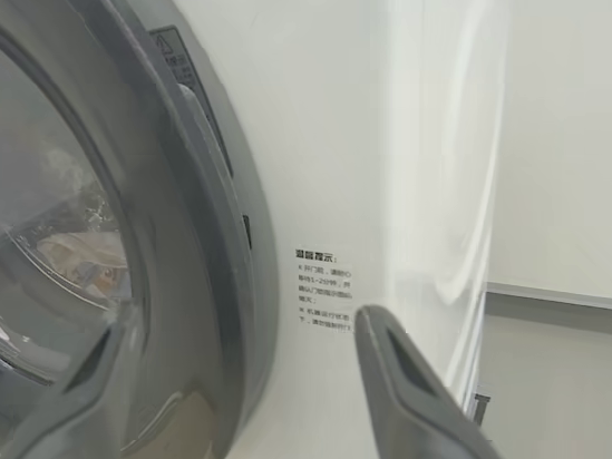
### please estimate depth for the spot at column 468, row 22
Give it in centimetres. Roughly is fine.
35 centimetres

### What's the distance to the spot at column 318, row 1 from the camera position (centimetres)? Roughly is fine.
22 centimetres

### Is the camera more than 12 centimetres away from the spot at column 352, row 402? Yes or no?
Yes

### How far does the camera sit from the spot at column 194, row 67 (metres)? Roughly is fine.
0.23 metres

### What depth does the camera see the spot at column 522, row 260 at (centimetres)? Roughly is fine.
88 centimetres

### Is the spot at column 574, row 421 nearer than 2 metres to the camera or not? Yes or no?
Yes

